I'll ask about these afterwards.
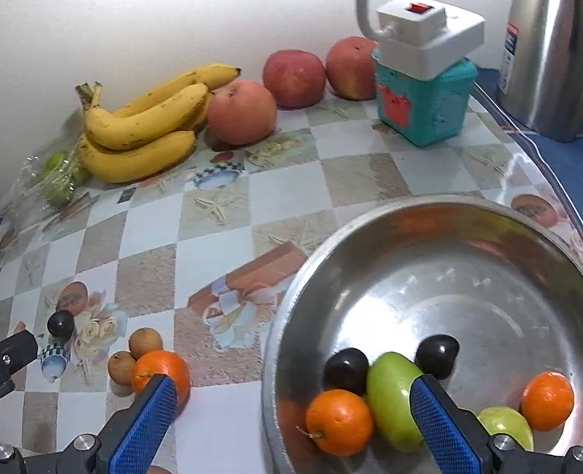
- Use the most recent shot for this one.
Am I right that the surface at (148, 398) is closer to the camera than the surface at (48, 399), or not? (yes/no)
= Yes
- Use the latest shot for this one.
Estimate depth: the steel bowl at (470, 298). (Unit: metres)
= 0.185
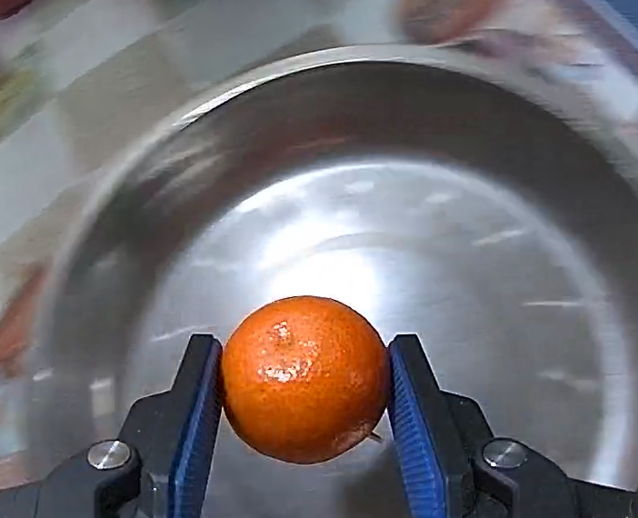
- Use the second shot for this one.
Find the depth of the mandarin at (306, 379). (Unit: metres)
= 0.100
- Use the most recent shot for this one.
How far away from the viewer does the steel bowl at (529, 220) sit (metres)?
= 0.187
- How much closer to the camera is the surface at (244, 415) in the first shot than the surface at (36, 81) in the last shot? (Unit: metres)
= 0.104
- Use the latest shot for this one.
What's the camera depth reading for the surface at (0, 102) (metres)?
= 0.276
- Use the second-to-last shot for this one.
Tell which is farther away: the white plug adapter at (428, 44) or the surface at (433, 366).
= white plug adapter at (428, 44)
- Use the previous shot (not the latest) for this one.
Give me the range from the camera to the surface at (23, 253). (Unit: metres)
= 0.316
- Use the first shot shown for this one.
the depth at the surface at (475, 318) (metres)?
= 0.176
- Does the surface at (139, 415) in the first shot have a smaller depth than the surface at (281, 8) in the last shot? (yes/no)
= Yes
